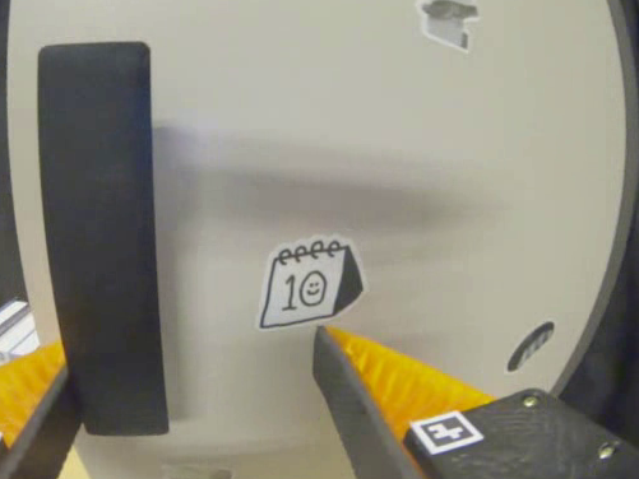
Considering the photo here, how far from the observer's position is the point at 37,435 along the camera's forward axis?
0.248ft

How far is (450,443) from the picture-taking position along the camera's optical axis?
83 millimetres

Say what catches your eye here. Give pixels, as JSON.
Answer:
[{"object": "cabinet door", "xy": [324, 121]}]

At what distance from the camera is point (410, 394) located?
0.12 metres

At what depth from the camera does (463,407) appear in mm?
105

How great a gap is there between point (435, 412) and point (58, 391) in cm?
10.4

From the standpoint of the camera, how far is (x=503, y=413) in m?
0.09

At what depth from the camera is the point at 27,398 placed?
0.09 meters

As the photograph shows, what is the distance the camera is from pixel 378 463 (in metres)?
0.09

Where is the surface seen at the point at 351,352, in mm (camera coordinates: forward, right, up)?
(144, 13, -46)

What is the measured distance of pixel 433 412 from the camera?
104 millimetres

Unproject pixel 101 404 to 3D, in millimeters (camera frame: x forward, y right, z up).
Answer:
(113, -65, -65)
